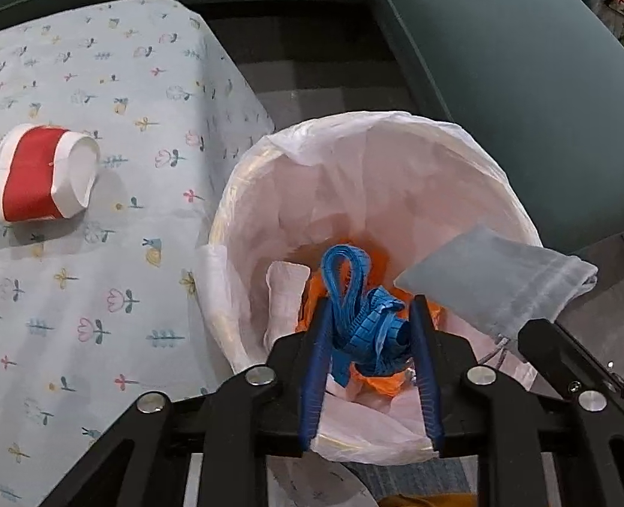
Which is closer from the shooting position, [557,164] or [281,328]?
[281,328]

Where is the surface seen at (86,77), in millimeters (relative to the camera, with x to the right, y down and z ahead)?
(-219, -152, 270)

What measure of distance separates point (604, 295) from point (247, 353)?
107.2 centimetres

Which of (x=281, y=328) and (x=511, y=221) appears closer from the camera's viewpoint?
(x=511, y=221)

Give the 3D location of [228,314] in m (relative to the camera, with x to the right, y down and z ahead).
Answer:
(-0.045, 0.033, 0.195)

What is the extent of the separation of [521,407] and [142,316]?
213 mm

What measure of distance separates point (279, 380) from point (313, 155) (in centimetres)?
20.3

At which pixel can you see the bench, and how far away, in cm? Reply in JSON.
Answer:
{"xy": [70, 312], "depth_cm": 20.5}

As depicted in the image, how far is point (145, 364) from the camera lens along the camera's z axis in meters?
0.205

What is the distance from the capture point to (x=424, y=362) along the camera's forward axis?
0.093 meters

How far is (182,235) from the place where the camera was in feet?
0.779

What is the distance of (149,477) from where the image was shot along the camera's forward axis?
5.5 cm

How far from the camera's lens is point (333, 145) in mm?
266

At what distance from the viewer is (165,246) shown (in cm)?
23.2

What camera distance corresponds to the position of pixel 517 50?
475mm

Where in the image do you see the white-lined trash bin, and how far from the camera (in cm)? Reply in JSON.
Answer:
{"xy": [466, 156], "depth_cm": 27.7}

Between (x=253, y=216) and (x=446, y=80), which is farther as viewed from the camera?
(x=446, y=80)

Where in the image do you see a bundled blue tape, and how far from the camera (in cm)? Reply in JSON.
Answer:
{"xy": [364, 318], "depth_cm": 11.9}

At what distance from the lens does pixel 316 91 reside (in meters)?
0.885

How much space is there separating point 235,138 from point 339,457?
1.192ft
